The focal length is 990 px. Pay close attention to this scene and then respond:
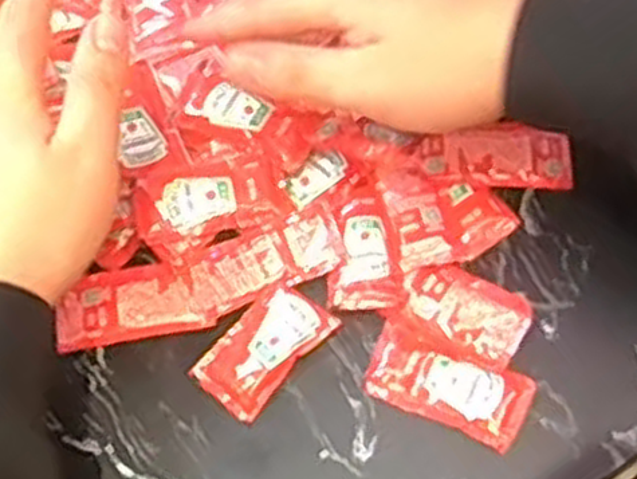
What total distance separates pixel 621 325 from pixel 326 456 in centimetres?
15.2

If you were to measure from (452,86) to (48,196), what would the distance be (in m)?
0.172

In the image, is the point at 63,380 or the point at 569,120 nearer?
the point at 569,120

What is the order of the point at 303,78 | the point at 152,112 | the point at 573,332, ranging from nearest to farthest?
the point at 303,78 < the point at 573,332 < the point at 152,112

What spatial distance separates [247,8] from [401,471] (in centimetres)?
22.2

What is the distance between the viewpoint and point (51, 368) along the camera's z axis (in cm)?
47.8

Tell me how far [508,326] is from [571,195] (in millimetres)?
80

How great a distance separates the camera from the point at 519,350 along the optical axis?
0.456 metres

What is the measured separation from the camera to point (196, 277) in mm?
488

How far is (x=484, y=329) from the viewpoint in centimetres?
46.1

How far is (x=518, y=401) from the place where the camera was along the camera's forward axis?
0.445m

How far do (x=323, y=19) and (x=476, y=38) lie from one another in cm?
7.0

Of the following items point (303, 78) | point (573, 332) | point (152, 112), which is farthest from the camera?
point (152, 112)

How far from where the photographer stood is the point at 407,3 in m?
0.404

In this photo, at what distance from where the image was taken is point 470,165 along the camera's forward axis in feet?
1.617

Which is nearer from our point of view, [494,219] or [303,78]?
[303,78]

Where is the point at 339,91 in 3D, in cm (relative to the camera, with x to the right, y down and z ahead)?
(0.9, -6.1, 41.1)

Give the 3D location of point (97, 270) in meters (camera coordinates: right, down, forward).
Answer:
(-0.109, 0.015, 0.496)

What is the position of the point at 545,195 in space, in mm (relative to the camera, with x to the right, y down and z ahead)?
(114, -22, 492)

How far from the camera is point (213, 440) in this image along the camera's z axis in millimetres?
461

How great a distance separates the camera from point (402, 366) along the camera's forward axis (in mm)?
458

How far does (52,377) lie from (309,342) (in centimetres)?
12.3

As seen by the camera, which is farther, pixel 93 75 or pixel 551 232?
pixel 551 232
